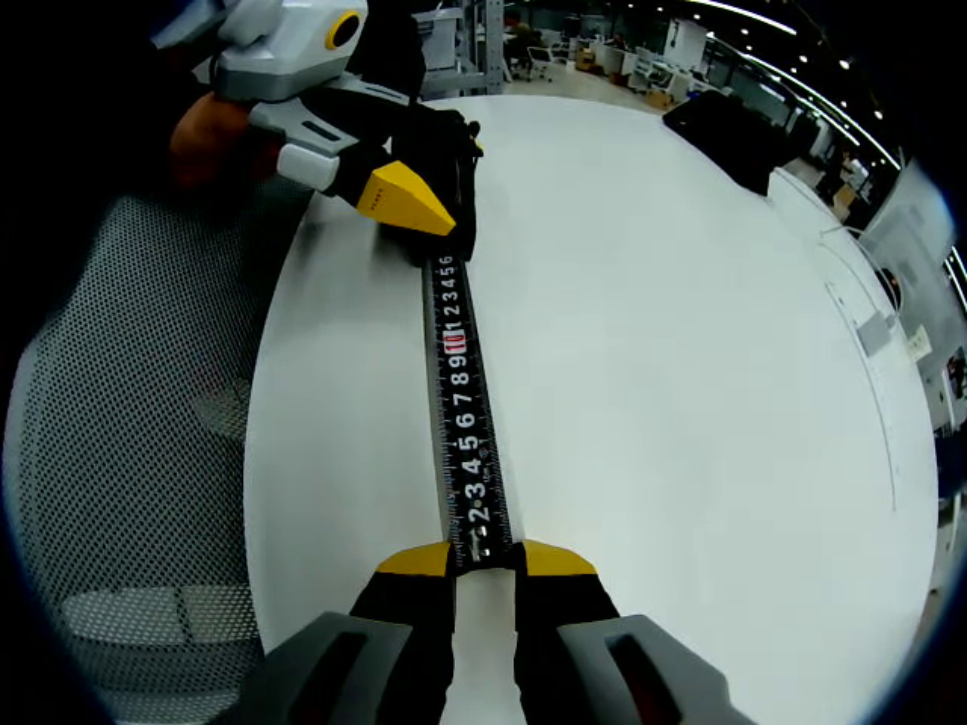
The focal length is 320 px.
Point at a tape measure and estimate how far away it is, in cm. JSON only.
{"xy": [469, 461], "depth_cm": 12.1}
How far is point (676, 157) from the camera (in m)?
0.278
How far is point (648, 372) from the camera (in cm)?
16.2
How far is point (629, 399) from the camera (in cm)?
15.6
